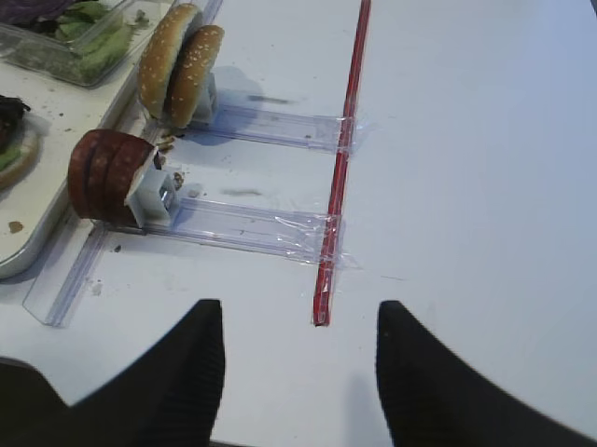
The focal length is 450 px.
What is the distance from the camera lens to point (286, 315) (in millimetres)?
301

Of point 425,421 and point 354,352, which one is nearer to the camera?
point 425,421

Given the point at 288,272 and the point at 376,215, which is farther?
the point at 376,215

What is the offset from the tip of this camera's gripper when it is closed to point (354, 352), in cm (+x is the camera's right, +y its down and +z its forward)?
(3.4, 5.7, 16.9)

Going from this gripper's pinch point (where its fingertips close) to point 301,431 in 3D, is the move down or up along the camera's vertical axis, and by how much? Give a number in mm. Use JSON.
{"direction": "down", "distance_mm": 94}

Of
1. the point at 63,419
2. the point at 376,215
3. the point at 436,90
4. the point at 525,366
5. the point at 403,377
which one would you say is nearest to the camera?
the point at 63,419

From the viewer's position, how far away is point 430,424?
77mm

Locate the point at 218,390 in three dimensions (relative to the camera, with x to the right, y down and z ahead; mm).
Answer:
(-20, 45, 114)

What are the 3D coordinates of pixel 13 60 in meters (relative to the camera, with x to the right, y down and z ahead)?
(-0.270, -0.141, 0.431)

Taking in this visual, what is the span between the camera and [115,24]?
1.447ft

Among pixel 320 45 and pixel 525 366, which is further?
pixel 320 45

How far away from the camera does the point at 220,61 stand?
1.492 feet

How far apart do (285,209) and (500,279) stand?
0.162 m

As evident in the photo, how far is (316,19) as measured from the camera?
50.4cm

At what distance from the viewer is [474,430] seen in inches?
2.55

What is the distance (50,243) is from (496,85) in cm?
41.4

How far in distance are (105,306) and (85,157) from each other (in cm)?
9.8

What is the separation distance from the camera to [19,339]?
0.941 ft

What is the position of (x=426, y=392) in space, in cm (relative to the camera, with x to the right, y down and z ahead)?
(2.2, 3.2, 7.9)

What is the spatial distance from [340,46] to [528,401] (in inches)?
14.28

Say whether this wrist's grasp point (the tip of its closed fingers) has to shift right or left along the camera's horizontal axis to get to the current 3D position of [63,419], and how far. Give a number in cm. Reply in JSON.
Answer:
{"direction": "left", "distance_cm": 3.5}

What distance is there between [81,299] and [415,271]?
228mm

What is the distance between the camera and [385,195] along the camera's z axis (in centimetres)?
36.3

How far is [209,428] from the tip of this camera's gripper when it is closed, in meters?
0.031

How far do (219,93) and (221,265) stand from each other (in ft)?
0.602

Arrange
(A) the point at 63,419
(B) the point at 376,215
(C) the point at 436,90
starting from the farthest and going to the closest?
(C) the point at 436,90 → (B) the point at 376,215 → (A) the point at 63,419

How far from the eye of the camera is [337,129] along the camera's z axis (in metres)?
0.405
